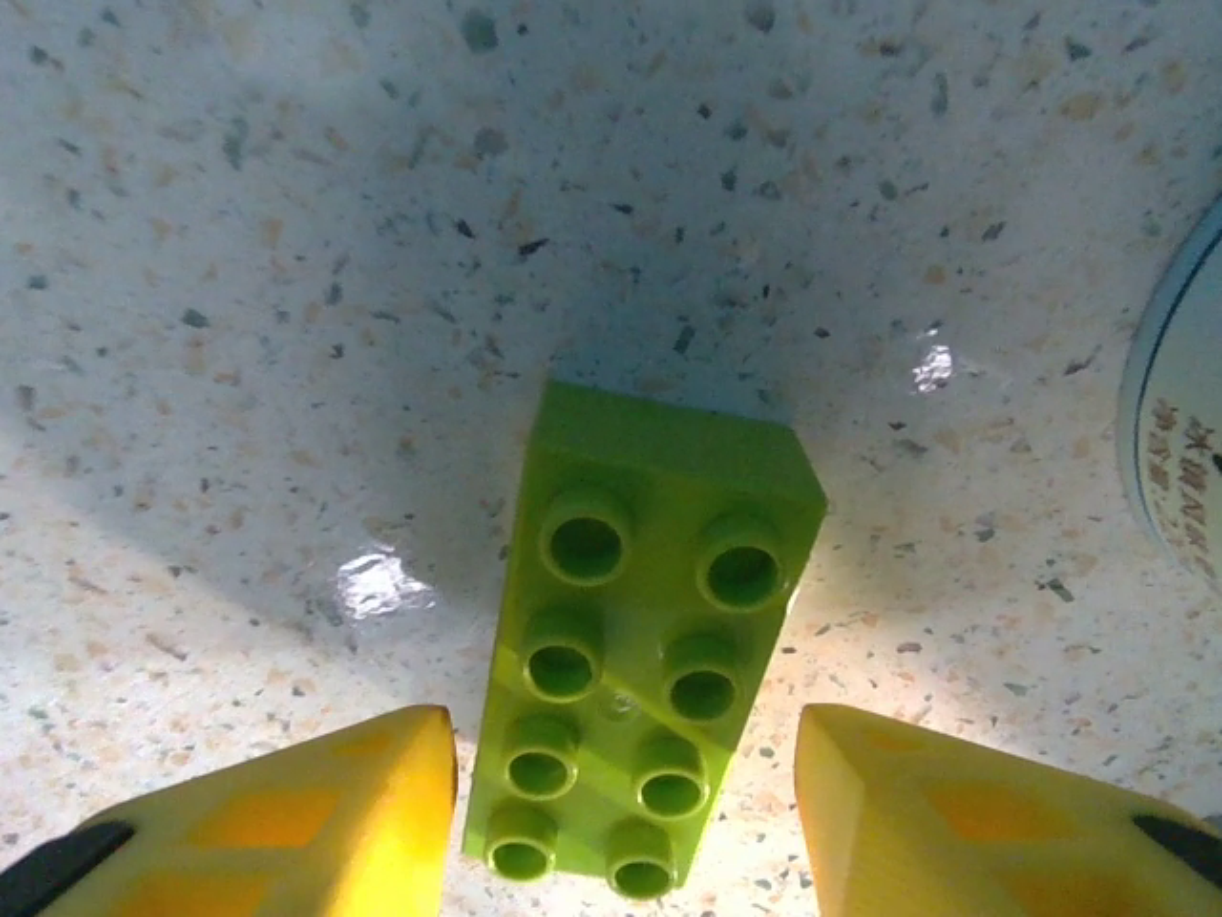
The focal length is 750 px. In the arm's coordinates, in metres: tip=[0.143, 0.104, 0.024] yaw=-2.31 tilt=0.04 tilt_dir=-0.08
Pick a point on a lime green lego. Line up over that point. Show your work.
Lime green lego: pixel (640, 688)
Going straight down, the gripper lands at: (624, 743)
Error right in the image ≈ 0.001 m
Error up in the image ≈ 0.011 m
Image right, in the arm's axes = (cos(yaw), sin(yaw)) = (cos(-2.31), sin(-2.31)) = (-0.674, -0.739)
Image up, in the arm's axes = (-sin(yaw), cos(yaw)) = (0.739, -0.674)
Move = error right · image right + error up · image up = 0.001 · (-0.674, -0.739) + 0.011 · (0.739, -0.674) = (0.007, -0.008) m
Target = tip + move = (0.143, 0.104) + (0.007, -0.008) = (0.150, 0.096) m
Distance to move = √(0.007² + (-0.008)²) = 0.011 m
Lined up to begin with (within 0.02 m)? 0.011 < 0.02, so yes
